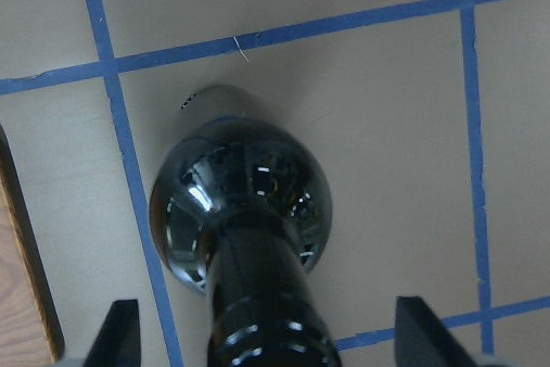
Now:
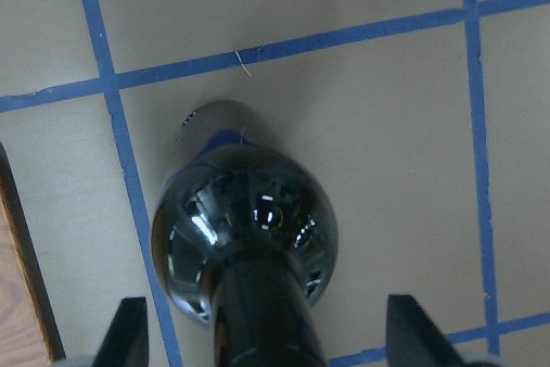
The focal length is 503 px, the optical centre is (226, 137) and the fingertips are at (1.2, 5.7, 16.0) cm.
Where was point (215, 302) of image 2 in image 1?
[211, 269]
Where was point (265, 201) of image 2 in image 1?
[261, 172]
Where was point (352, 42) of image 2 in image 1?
[348, 29]
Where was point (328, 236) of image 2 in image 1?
[322, 209]
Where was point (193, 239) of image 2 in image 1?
[189, 208]
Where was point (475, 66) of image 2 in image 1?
[470, 54]
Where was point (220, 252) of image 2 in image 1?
[216, 217]
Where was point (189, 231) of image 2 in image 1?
[185, 202]
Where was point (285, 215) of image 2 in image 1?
[281, 185]
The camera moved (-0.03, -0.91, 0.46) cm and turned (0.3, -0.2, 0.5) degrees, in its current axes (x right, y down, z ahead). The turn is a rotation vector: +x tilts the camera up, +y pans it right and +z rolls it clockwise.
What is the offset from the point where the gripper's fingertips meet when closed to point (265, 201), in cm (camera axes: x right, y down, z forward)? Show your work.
In image 1: (261, 172)
Lens distortion: small
With the camera's turn undone = (261, 172) rotated by (-0.3, 0.2, -0.5) degrees = (263, 174)
Parallax in y = 174 - 201 = -27 px
Pixels from centre = 174 - 137 = 37 px
Depth = (focal length * move down - pixels from centre * move ahead) / parallax = (503 * (-0.91) - 37 * 0.46) / (-27) = (-457.73 - 17.02) / (-27) = -474.75 / (-27) = 17.6 cm
Right of the camera = (x - centre x) * depth / focal length = (265 - 226) * 17.6 / 503 = 1.4 cm
Down from the camera = (y - centre y) * depth / focal length = (201 - 137) * 17.6 / 503 = 2.2 cm
Offset = (right, down, depth) - fingertips = (1.4, 2.2, 17.6) - (1.2, 5.7, 16.0) = (0.2, -3.5, 1.6) cm
Would the fingertips close on that exact spot? no
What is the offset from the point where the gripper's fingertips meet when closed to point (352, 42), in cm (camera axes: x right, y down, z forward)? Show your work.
In image 1: (348, 29)
Lens distortion: small, but there's too little parallax to triangulate reliably
Depth ~ 33.1 cm
Right of the camera = (x - centre x) * depth / focal length = (352 - 226) * 33.1 / 503 = 8.3 cm
Down from the camera = (y - centre y) * depth / focal length = (42 - 137) * 33.1 / 503 = -6.3 cm
Offset = (right, down, depth) - fingertips = (8.3, -6.3, 33.1) - (1.2, 5.7, 16.0) = (7.1, -12.0, 17.1) cm
Would the fingertips close on that exact spot? no
